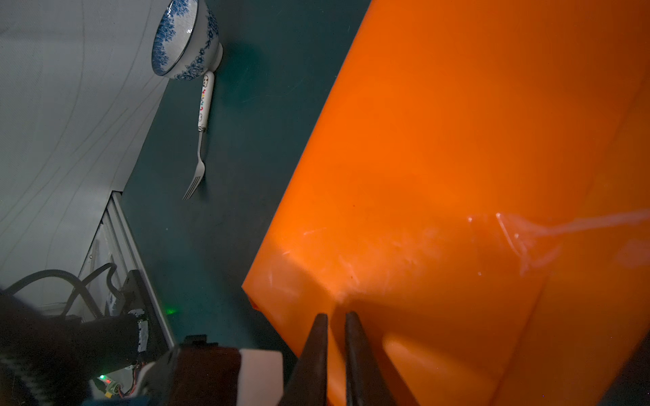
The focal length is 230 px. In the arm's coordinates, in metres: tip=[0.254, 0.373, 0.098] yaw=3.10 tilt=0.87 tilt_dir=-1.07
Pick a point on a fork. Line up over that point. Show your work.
Fork: pixel (208, 79)
Going straight down, the gripper lands at: (331, 325)
Offset right in the image ≈ -0.248 m
Offset up in the image ≈ 0.264 m
Image right, in the arm's axes = (cos(yaw), sin(yaw)) = (cos(3.10), sin(3.10)) = (-0.999, 0.042)
Image up, in the arm's axes = (-sin(yaw), cos(yaw)) = (-0.042, -0.999)
Move = offset right × image right + offset up × image up = -0.248 × (-0.999, 0.042) + 0.264 × (-0.042, -0.999) = (0.237, -0.274) m
Goal = tip + move = (0.254, 0.373) + (0.237, -0.274) = (0.491, 0.099) m
Distance to move = √(0.237² + (-0.274)²) = 0.362 m
Lined up to begin with (within 0.02 m)? 0.362 ≥ 0.02, so no
